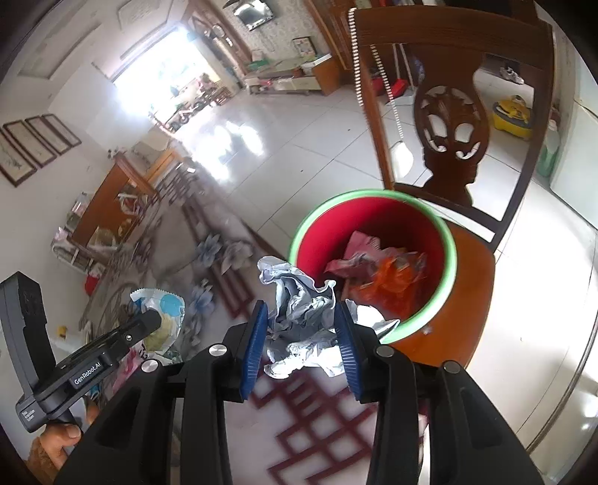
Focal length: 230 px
Point to a wooden chair. (475, 269)
Would the spot at (134, 101) be farther from the viewpoint than the spot at (435, 178)? (yes/no) Yes
